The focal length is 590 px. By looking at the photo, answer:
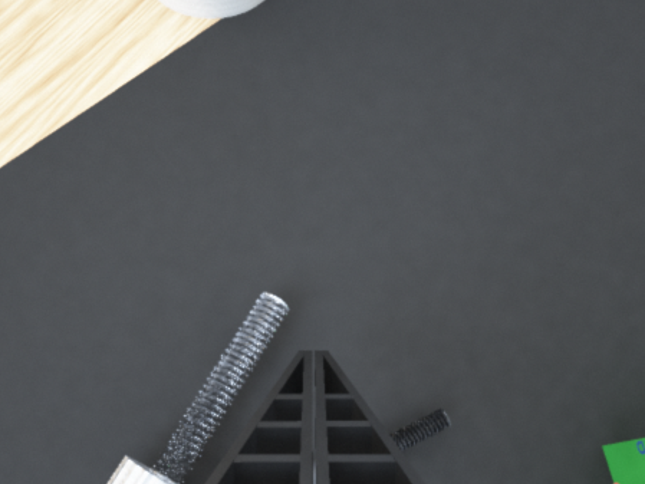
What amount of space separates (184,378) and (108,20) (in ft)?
0.474

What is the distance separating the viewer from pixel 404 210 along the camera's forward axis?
205mm

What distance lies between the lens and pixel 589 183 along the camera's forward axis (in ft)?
0.705

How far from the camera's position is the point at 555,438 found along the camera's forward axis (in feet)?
0.578

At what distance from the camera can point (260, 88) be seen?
0.729ft

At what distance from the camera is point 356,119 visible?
21.9cm

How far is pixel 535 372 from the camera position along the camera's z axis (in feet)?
0.605

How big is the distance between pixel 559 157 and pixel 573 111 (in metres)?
0.022

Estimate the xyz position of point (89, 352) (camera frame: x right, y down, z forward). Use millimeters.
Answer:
(-71, 34, 177)

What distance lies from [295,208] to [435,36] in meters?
0.095

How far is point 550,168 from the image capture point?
8.52 inches

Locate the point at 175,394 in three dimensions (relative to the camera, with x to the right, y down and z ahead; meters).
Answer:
(-0.044, 0.046, 0.173)

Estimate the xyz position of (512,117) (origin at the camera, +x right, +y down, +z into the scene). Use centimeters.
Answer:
(7.0, -4.6, 22.5)

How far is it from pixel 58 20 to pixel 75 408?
0.150 meters

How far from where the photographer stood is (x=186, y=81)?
8.72 inches

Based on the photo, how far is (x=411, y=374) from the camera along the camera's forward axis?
7.14 inches
